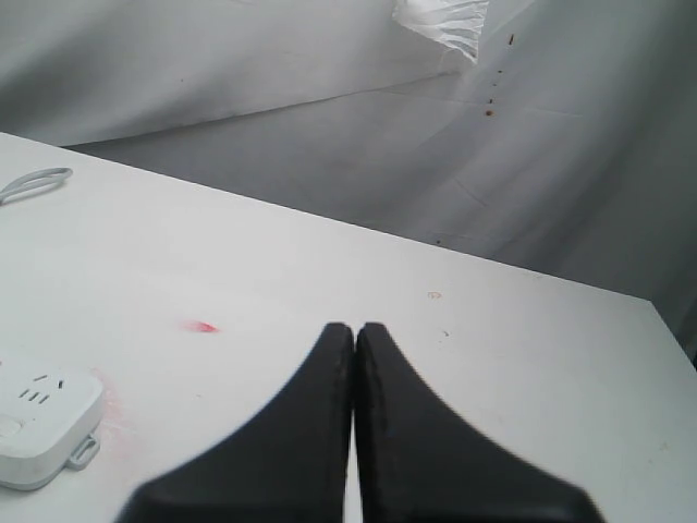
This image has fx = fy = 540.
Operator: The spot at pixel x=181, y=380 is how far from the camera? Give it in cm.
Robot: Approx. 39.8 cm.
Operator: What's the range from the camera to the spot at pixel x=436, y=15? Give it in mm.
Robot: Approx. 836 mm.
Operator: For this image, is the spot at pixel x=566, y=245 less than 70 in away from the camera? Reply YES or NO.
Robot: YES.
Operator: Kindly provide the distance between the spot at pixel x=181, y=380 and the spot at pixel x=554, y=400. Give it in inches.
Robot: Approx. 12.3 in.
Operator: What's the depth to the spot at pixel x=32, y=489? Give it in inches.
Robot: Approx. 11.8 in.
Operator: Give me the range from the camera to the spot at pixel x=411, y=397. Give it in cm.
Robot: Approx. 8.4 cm.
